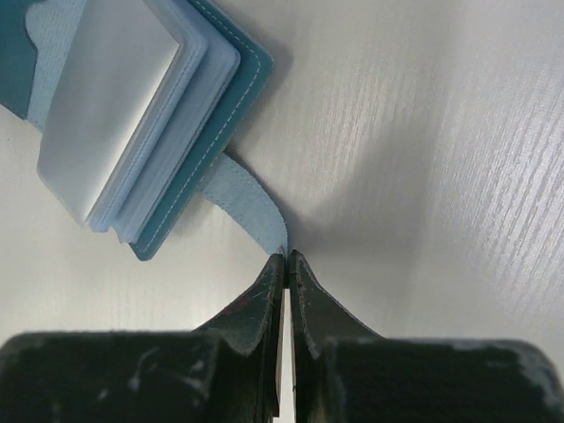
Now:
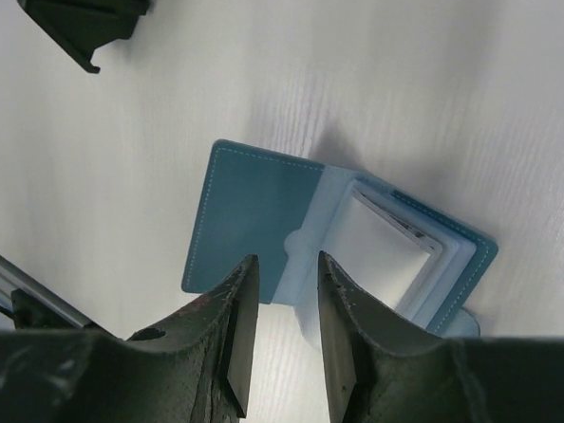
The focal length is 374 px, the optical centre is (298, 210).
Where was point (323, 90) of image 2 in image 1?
out of view
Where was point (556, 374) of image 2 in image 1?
on the gripper
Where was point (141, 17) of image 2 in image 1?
out of view
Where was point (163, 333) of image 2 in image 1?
on the gripper
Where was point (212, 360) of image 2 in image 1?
on the gripper
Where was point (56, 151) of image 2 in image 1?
out of view
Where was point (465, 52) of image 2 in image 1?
out of view
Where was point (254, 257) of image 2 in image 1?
on the gripper
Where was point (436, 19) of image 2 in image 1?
out of view
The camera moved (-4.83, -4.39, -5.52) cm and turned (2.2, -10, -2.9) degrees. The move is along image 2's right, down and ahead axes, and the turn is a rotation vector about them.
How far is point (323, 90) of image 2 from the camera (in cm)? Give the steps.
Same point in image 1: out of view, so can't triangulate
Estimated depth: about 20.6 cm
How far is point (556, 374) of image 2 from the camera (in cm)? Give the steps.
Same point in image 1: it moves with the camera, so can't triangulate
Estimated depth: about 3.2 cm
